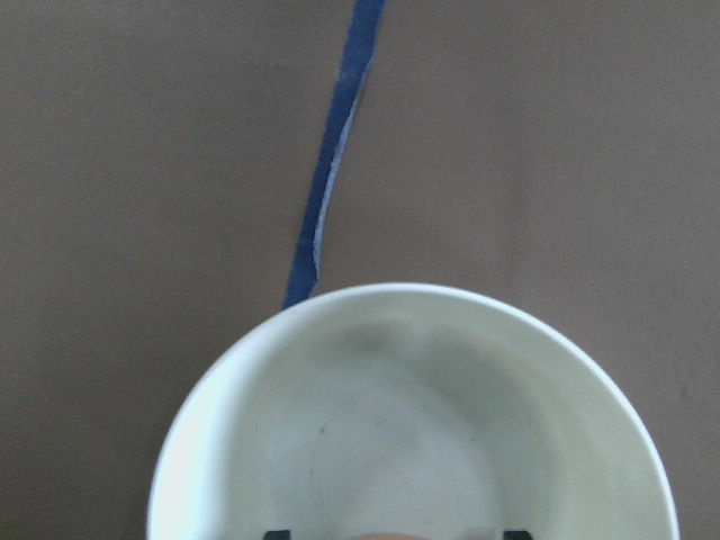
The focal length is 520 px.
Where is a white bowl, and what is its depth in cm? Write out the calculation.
Position in the image: (398, 407)
Opposite edges: (179, 411), (635, 411)
Apparent size = 635 - 179 = 456 px
Real size ≈ 13.3 cm
Depth = focal length × real size / apparent size = 520 × 13.3 / 456 = 15.2 cm
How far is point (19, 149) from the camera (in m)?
0.184
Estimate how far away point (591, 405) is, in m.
0.151
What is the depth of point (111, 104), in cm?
18.1
